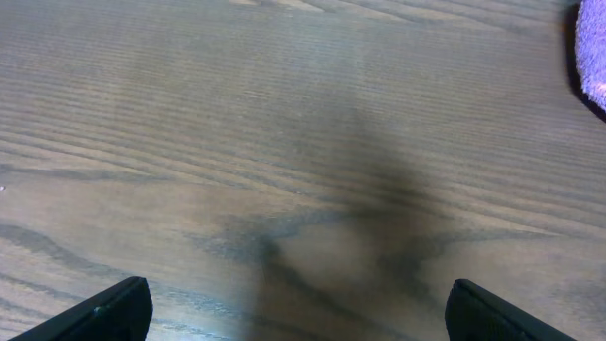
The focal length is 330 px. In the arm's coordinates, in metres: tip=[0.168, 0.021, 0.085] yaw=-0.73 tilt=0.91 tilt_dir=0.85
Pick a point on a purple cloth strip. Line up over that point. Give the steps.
Purple cloth strip: at (595, 58)
Where the gripper would land: (293, 314)
Gap right in the image ≈ 0.233 m
Gap up in the image ≈ 0.186 m
Image right, in the arm's axes = (cos(yaw), sin(yaw)) = (cos(-0.73), sin(-0.73)) = (0.745, -0.667)
Image up, in the arm's axes = (-sin(yaw), cos(yaw)) = (0.667, 0.745)
Move = gap right × image right + gap up × image up = 0.233 × (0.745, -0.667) + 0.186 × (0.667, 0.745) = (0.298, -0.017) m
Target = tip + move = (0.168, 0.021) + (0.298, -0.017) = (0.466, 0.004) m
Length of the move = √(0.298² + (-0.017)²) = 0.298 m
Lined up before the move (within 0.02 m)? 0.298 ≥ 0.02, so no
